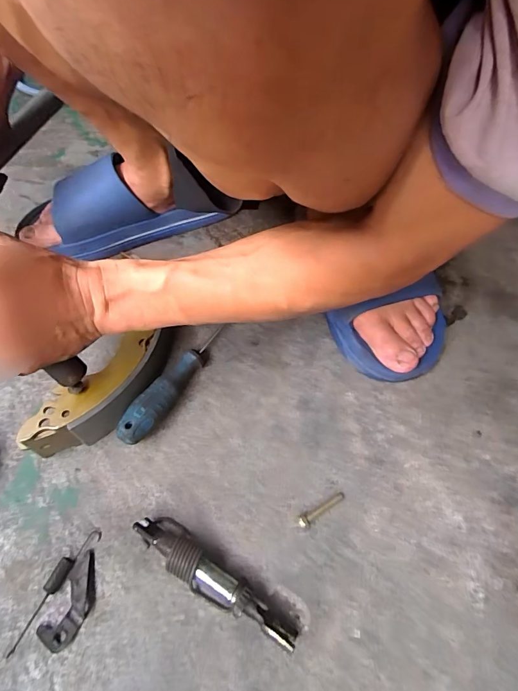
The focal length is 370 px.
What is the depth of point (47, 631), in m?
0.249
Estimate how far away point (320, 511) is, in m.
0.286
